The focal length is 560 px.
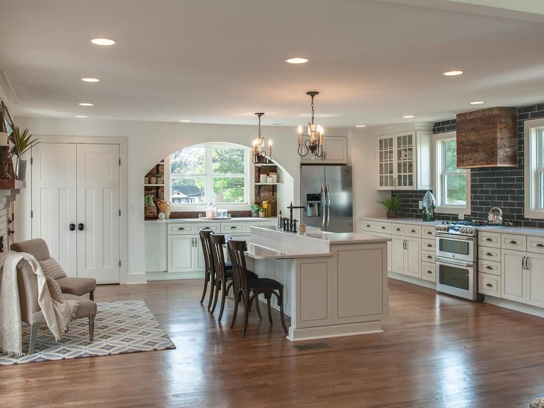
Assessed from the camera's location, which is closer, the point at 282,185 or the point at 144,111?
the point at 144,111

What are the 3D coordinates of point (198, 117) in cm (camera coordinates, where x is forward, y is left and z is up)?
(789, 104, 121)

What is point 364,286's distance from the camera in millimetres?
5366

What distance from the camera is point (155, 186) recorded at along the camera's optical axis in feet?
29.2

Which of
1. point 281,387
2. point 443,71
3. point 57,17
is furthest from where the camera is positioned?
point 443,71

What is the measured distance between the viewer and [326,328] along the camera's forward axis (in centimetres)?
524

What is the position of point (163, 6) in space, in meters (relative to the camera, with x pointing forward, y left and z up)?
(3.02, 0.58, 1.06)

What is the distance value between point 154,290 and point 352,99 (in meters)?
3.76

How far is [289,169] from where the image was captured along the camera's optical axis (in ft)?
30.0

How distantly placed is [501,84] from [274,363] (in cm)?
341

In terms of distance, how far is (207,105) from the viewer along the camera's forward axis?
22.0 ft

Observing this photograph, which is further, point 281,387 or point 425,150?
point 425,150

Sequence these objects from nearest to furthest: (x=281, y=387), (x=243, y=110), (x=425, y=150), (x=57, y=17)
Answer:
(x=57, y=17) → (x=281, y=387) → (x=243, y=110) → (x=425, y=150)

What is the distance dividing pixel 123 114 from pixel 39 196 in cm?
172

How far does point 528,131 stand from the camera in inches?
270

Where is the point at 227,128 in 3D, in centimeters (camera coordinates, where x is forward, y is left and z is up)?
(881, 70, 118)

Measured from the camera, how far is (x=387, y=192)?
31.9 feet

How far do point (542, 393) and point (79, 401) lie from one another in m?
3.11

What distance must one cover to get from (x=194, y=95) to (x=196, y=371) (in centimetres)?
293

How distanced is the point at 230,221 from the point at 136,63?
4.73 metres

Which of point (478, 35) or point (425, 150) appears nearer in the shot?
point (478, 35)

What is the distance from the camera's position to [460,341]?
510cm

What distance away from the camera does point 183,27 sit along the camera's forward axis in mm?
3433
